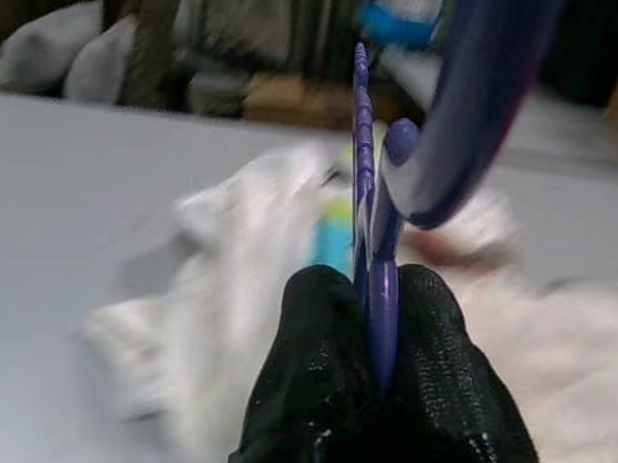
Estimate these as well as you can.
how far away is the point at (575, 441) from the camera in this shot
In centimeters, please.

I'd say 19.4 centimeters.

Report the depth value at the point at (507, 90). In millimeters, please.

The camera is 62 millimeters from the point at (507, 90).

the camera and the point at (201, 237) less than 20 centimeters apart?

No.

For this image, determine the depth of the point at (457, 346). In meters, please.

I'd say 0.066 meters.

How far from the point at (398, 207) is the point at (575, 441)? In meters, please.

About 0.182 meters, straight-line.

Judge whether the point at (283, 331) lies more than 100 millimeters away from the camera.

No.

